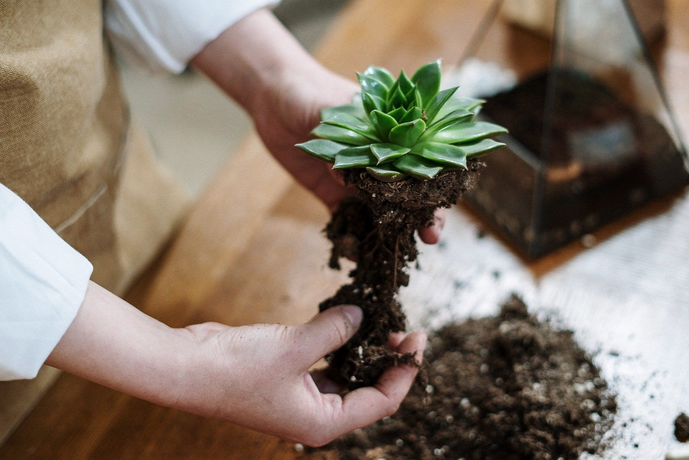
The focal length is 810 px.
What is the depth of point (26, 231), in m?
0.45
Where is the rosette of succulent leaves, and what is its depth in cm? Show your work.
Pixel: (402, 127)
Edge pixels: (297, 145), (506, 129)
Span in pixels = sqrt((506 - 297)**2 + (145 - 129)**2) = 210 px
True span ~ 12.5 cm
Distance from the camera = focal length * true span / span in pixels = 810 * 12.5 / 210 = 48.2 cm
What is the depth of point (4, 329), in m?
0.44
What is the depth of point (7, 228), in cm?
43.9
